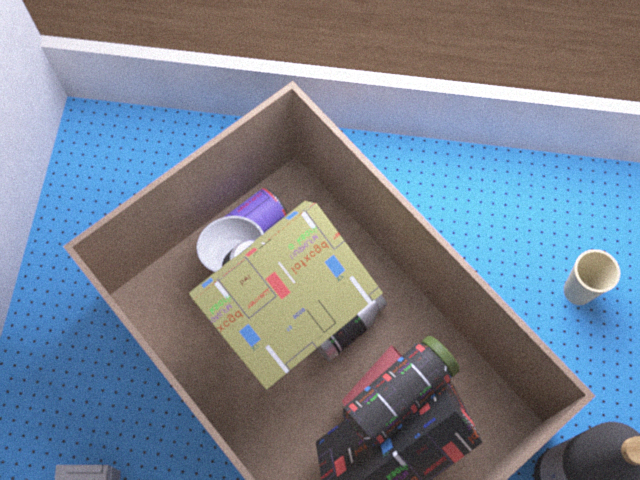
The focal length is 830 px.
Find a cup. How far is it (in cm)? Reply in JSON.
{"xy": [593, 275], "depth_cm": 130.4}
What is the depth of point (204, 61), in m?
1.31
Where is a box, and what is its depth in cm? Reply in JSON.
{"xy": [286, 293], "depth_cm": 110.5}
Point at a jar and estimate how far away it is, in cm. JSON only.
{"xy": [401, 391], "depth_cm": 105.0}
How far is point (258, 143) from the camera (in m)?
1.27
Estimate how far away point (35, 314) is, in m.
1.31
